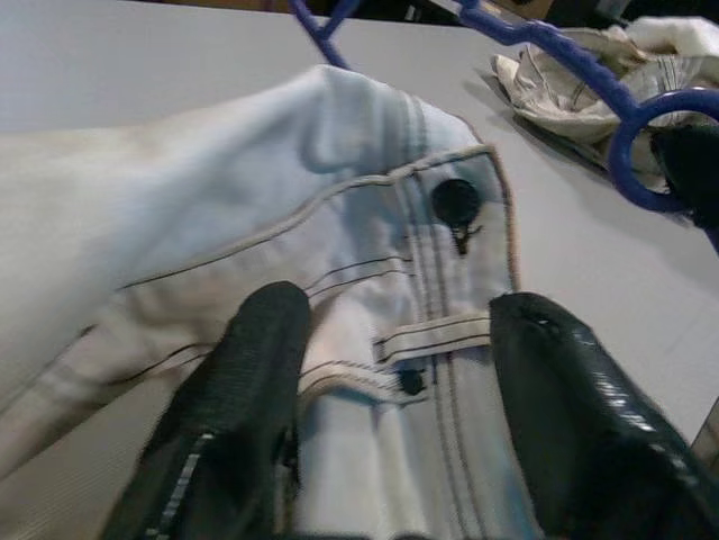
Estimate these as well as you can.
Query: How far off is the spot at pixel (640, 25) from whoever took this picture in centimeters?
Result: 58.1 cm
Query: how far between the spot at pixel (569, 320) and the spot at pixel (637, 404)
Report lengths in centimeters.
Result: 1.9 cm
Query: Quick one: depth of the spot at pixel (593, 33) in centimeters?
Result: 58.4 cm
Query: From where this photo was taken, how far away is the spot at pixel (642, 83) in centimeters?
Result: 50.3 cm
